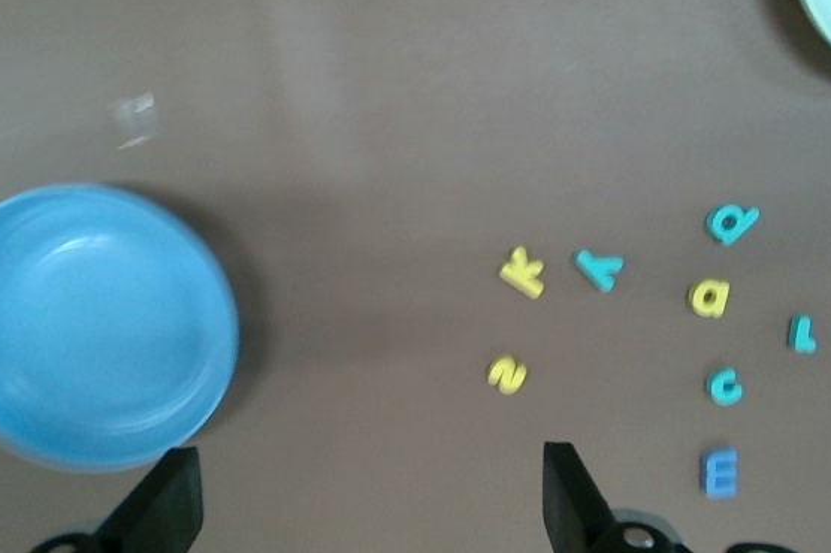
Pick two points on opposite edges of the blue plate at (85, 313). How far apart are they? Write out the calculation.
True size ≈ 20.0 cm
Edges: (85, 186), (85, 470)
Apparent size = 470 − 186 = 284 px
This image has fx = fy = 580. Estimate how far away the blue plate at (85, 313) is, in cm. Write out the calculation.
Depth = focal length × true size ÷ apparent size = 580 × 20.0 ÷ 284 = 40.8 cm
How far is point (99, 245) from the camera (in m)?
0.393
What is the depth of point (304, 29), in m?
0.376
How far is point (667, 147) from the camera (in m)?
0.398
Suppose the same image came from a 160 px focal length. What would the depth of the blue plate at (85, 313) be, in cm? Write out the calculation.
Depth = focal length × true size ÷ apparent size = 160 × 20.0 ÷ 284 = 11.3 cm
